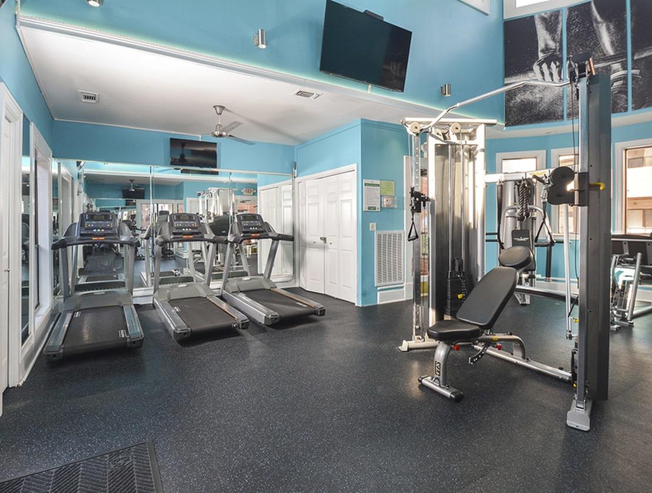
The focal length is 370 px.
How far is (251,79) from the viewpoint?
156 inches

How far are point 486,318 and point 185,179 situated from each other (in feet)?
17.6

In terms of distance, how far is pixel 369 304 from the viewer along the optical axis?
5.78 m

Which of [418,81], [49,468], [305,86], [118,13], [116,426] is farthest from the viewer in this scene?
[418,81]

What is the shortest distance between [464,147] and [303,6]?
2.48 meters

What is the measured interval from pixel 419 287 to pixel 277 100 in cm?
290

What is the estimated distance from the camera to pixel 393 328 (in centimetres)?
456

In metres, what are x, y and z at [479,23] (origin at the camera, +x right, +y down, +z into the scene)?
(2.59, -3.76, 6.21)

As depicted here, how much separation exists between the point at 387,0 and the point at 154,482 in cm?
578

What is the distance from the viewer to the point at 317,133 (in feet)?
20.8

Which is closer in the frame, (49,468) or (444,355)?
(49,468)

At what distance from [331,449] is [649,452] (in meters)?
1.80

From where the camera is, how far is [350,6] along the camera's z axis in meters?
4.64

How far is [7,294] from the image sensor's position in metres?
2.80

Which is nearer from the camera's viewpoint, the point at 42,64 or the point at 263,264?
the point at 42,64

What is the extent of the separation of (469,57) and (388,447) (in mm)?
6147

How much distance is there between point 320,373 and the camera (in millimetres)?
3229

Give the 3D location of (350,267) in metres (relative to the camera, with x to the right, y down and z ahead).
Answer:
(0.39, 0.33, 5.91)

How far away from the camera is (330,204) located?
6316 millimetres

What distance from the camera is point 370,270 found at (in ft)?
19.1

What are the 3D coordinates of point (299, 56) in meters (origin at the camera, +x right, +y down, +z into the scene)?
(-0.31, -2.20, 4.27)

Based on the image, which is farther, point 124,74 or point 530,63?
point 530,63

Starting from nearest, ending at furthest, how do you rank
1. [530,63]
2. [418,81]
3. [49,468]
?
[49,468], [418,81], [530,63]
